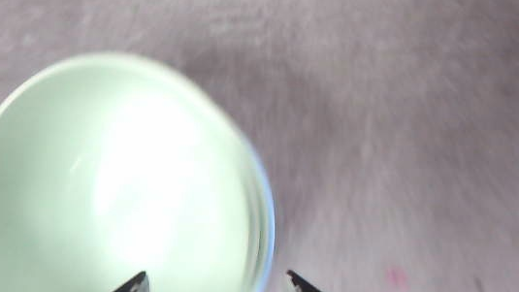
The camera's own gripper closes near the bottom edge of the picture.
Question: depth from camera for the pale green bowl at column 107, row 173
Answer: Approximately 245 mm

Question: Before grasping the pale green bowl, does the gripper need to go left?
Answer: Yes

